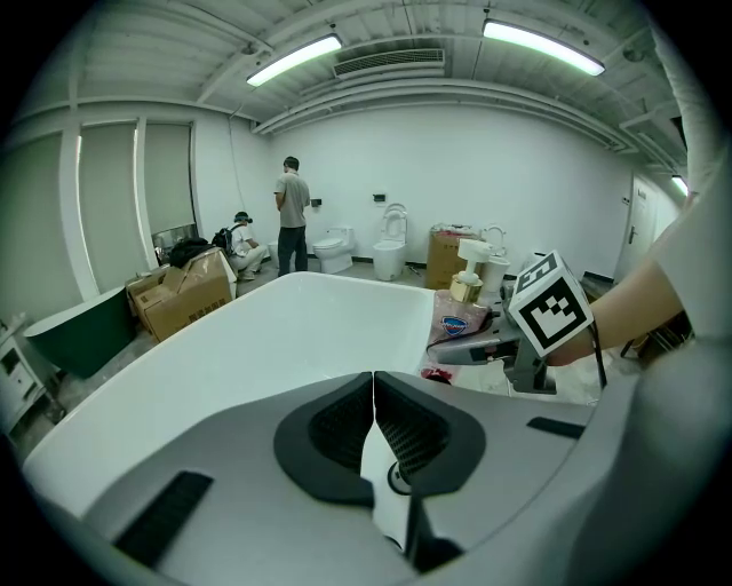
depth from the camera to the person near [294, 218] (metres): 1.78
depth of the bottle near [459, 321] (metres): 0.19
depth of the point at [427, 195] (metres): 2.13
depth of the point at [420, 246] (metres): 2.46
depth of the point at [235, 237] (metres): 1.92
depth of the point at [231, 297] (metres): 1.32
